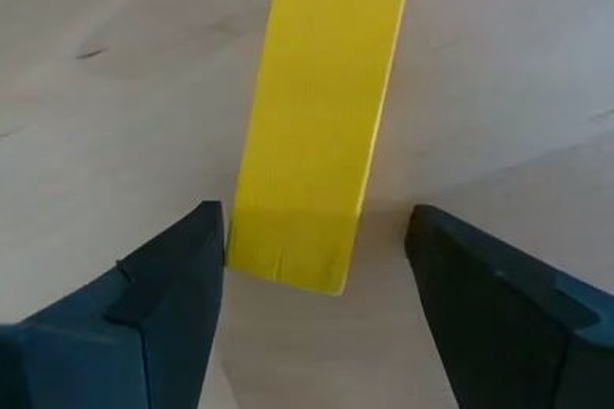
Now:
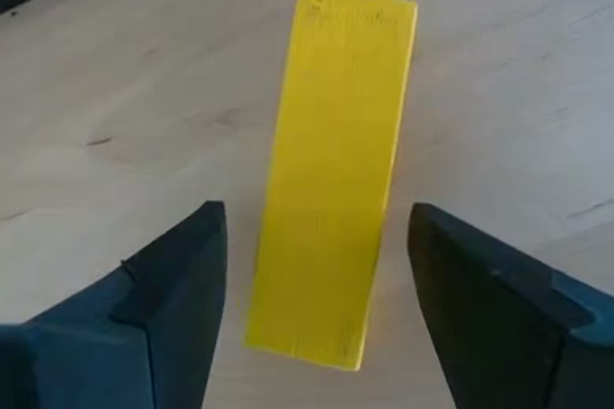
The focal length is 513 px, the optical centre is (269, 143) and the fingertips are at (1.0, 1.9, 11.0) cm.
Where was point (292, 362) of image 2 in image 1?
[276, 286]
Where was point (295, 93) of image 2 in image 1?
[285, 12]
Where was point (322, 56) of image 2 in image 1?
out of view
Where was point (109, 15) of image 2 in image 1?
out of view
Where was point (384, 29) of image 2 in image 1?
out of view
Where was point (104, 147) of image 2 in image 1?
[94, 61]
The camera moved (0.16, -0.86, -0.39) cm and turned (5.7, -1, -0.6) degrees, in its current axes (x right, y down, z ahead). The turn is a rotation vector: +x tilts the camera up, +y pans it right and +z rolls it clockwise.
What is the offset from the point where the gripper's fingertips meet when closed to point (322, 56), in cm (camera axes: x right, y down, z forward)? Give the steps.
Same point in image 1: out of view, so can't triangulate
Depth: about 10.7 cm
Right of the camera = (x - centre x) * depth / focal length = (322 - 269) * 10.7 / 513 = 1.1 cm
Down from the camera = (y - centre y) * depth / focal length = (56 - 143) * 10.7 / 513 = -1.8 cm
From the fingertips = (right, down, depth) - fingertips = (1.1, -1.8, 10.7) - (1.0, 1.9, 11.0) = (0.1, -3.7, -0.3) cm
Is that point where the fingertips would close? no
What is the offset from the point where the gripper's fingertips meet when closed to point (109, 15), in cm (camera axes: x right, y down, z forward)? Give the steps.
Same point in image 1: out of view, so can't triangulate
Depth: about 12.5 cm
Right of the camera = (x - centre x) * depth / focal length = (109 - 269) * 12.5 / 513 = -3.9 cm
Down from the camera = (y - centre y) * depth / focal length = (15 - 143) * 12.5 / 513 = -3.1 cm
From the fingertips = (right, down, depth) - fingertips = (-3.9, -3.1, 12.5) - (1.0, 1.9, 11.0) = (-4.9, -5.0, 1.5) cm
Is that point where the fingertips would close? no
